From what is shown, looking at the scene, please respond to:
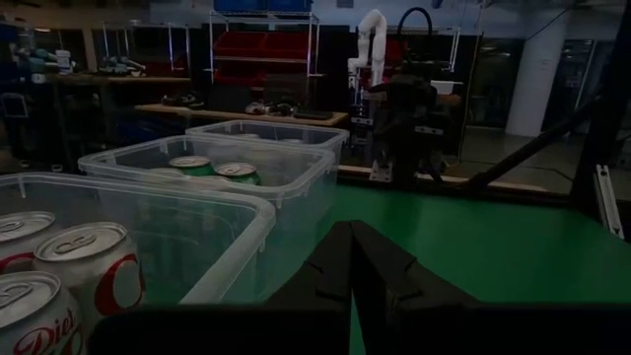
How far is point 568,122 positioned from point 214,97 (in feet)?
9.178

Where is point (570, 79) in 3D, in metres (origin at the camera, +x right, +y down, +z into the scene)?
(3.541, -1.420, 4.428)

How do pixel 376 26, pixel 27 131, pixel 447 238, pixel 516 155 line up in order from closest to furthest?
pixel 447 238 → pixel 516 155 → pixel 376 26 → pixel 27 131

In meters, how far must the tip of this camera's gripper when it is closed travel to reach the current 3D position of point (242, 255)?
0.091

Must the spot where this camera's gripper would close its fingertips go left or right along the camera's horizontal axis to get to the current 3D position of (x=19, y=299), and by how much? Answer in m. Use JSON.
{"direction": "left", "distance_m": 0.164}

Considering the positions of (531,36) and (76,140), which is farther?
(531,36)

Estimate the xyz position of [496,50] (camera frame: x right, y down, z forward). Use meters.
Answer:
(2.518, -1.831, 4.462)

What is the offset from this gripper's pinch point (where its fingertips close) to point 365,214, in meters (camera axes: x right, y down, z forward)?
(0.079, 0.045, 0.494)

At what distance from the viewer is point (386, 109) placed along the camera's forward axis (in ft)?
1.876

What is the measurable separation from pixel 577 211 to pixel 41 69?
4325mm

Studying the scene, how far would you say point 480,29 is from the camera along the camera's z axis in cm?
441.1

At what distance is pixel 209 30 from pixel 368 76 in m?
2.282

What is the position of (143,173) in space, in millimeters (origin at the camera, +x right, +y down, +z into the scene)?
(-168, -7, 306)

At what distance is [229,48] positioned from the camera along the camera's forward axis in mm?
3784

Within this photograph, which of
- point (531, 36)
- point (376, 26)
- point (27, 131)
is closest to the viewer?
point (376, 26)

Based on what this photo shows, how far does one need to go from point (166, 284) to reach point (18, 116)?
410.5 cm

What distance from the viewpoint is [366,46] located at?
107.99 inches

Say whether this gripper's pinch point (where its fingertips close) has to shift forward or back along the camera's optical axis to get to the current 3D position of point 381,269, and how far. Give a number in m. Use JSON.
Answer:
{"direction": "back", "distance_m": 0.039}

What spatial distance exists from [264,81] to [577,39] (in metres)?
4.289

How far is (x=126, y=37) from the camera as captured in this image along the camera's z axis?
13.411 feet

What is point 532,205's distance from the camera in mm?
684

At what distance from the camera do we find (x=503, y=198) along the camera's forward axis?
700mm

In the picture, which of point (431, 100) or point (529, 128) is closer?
point (431, 100)

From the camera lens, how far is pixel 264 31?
12.283 feet

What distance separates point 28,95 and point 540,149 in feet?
13.804

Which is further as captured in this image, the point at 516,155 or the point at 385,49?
the point at 385,49

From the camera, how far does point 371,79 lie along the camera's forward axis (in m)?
2.829
